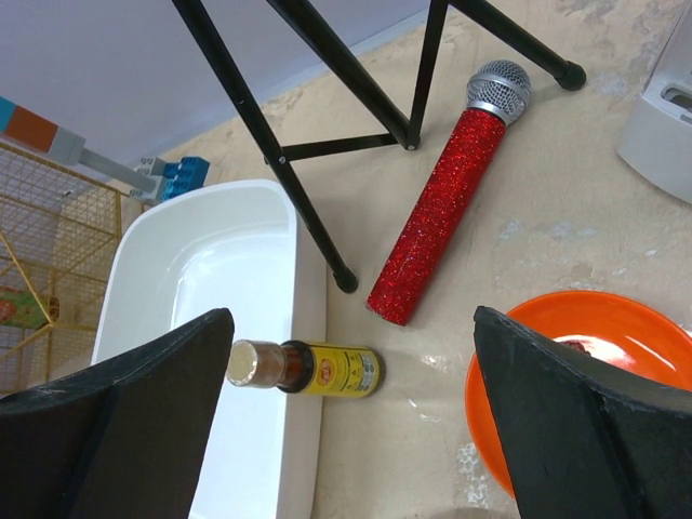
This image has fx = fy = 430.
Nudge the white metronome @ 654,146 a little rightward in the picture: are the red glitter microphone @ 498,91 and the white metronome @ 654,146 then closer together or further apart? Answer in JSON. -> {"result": "further apart"}
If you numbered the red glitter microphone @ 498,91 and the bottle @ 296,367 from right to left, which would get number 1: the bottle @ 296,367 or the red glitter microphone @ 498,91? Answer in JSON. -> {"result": "the red glitter microphone"}
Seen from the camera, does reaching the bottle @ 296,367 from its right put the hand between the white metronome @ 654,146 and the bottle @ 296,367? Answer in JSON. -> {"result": "yes"}
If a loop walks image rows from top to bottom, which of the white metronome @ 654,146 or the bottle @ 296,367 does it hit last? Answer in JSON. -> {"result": "the bottle"}
